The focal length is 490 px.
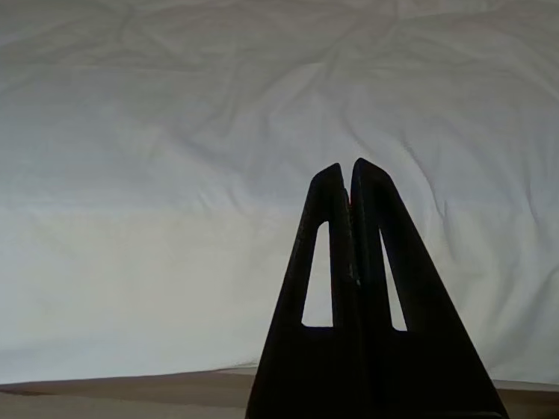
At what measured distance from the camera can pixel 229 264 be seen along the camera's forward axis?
0.419 meters

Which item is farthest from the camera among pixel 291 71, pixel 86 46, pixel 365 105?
pixel 86 46

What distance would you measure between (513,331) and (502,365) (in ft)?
0.193

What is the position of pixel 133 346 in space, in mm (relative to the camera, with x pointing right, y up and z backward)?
(-146, -138, -500)

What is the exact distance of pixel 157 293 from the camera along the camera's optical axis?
450 mm

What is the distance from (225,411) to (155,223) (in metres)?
0.516

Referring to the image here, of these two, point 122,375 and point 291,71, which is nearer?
point 291,71

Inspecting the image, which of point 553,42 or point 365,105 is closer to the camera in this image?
point 365,105

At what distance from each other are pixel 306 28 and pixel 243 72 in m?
0.110

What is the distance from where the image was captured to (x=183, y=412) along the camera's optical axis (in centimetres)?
82.2

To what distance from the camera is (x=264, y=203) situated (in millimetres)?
388

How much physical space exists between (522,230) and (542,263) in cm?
3.5

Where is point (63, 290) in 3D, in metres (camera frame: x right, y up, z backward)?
(-0.199, -0.075, -0.463)

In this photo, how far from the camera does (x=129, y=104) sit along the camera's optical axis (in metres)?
0.445

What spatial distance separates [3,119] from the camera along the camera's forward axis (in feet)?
1.476

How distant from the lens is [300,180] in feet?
1.275

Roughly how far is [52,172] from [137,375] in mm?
239

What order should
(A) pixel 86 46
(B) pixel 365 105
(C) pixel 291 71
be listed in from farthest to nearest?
(A) pixel 86 46
(C) pixel 291 71
(B) pixel 365 105

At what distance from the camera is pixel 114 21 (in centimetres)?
56.6

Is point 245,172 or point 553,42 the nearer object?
point 245,172

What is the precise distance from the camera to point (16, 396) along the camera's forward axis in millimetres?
872

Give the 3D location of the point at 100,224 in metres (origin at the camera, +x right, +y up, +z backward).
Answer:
(-0.148, -0.012, -0.414)

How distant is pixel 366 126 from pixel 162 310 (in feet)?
0.826
